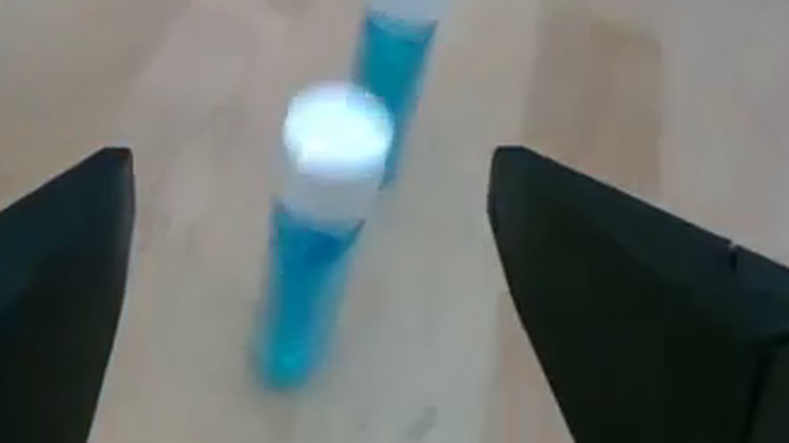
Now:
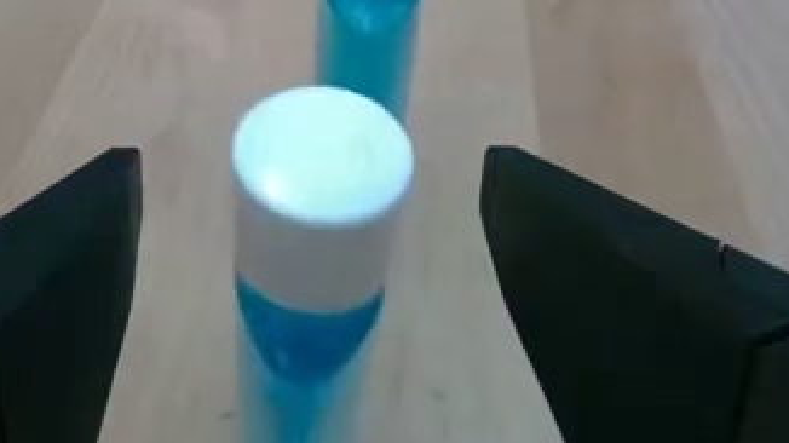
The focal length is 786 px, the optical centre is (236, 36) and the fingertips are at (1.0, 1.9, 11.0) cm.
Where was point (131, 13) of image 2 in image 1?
[217, 5]
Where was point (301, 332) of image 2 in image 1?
[310, 235]
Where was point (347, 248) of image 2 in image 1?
[341, 194]
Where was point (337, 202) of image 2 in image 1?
[338, 166]
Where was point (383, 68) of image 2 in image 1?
[398, 83]
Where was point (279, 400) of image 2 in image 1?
[290, 272]
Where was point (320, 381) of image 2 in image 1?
[319, 266]
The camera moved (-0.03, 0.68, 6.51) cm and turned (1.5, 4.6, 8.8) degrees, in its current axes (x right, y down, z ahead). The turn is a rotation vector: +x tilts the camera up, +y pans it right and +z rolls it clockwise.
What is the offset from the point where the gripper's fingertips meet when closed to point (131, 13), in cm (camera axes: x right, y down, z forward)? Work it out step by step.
Match in image 1: (217, 5)
Lens distortion: small
Without the rotation = (217, 5) rotated by (-1.5, -4.6, -8.8) degrees = (151, 34)
Disparity in y = 34 - 13 = 21 px
Pixels from centre = 34 - 36 = -2 px
Depth = (focal length * move down - pixels from centre * move ahead) / disparity = (786 * 0.68 - (-2) * 6.51) / 21 = (534.48 - (-13.02)) / 21 = 547.5 / 21 = 26.1 cm
Right of the camera = (x - centre x) * depth / focal length = (131 - 236) * 26.1 / 786 = -3.5 cm
Down from the camera = (y - centre y) * depth / focal length = (13 - 36) * 26.1 / 786 = -0.8 cm
Offset = (right, down, depth) - fingertips = (-3.5, -0.8, 26.1) - (1.0, 1.9, 11.0) = (-4.5, -2.7, 15.1) cm
Would closing now pinch that exact spot? no
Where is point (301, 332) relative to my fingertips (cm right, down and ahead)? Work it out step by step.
Match in image 1: (310, 235)
Lens distortion: small
Without the rotation = (310, 235) rotated by (-1.5, -4.6, -8.8) degrees = (278, 247)
Disparity in y = 247 - 332 = -85 px
Pixels from centre = 247 - 36 = 211 px
Depth = (focal length * move down - pixels from centre * move ahead) / disparity = (786 * 0.68 - 211 * 6.51) / (-85) = (534.48 - 1373.61) / (-85) = -839.13 / (-85) = 9.9 cm
Right of the camera = (x - centre x) * depth / focal length = (301 - 236) * 9.9 / 786 = 0.8 cm
Down from the camera = (y - centre y) * depth / focal length = (332 - 36) * 9.9 / 786 = 3.7 cm
Offset = (right, down, depth) - fingertips = (0.8, 3.7, 9.9) - (1.0, 1.9, 11.0) = (-0.2, 1.8, -1.1) cm
Would closing now pinch that exact spot? maybe
